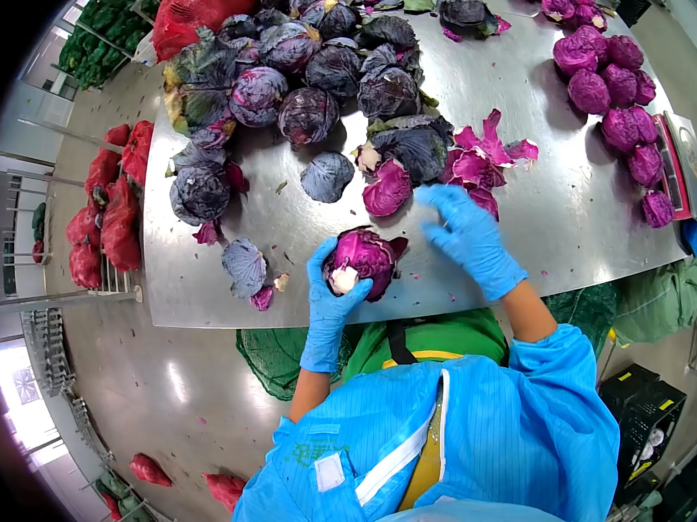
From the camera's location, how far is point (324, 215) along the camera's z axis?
0.496 meters

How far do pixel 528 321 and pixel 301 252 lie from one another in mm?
398

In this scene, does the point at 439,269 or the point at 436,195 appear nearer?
the point at 436,195

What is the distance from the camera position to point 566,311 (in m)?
0.769

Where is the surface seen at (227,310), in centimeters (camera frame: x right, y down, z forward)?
(-27.3, 10.9, 55.0)

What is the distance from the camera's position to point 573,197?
1.273ft

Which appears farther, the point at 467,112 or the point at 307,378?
the point at 467,112

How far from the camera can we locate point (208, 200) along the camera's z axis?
449 millimetres

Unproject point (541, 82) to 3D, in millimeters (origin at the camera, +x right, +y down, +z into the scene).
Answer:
(421, -411, 385)

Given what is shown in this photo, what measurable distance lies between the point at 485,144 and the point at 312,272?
1.277 ft

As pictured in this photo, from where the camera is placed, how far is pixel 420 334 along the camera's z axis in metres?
0.436

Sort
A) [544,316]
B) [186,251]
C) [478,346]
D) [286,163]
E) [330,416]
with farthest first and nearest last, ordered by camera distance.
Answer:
[186,251], [286,163], [478,346], [544,316], [330,416]

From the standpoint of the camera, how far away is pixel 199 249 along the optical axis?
0.560 m

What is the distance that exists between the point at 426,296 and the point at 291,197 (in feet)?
1.055

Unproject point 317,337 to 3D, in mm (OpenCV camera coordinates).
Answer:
(-46, 110, 376)

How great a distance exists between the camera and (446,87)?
44.4 cm

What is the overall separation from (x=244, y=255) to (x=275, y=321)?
0.482ft

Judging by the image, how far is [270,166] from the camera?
0.524 m

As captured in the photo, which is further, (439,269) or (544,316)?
(439,269)

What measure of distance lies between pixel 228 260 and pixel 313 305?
248 mm

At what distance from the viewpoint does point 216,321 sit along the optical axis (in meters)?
0.561

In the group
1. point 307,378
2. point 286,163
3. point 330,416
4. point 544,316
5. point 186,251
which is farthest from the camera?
point 186,251

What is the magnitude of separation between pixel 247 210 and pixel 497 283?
487 mm
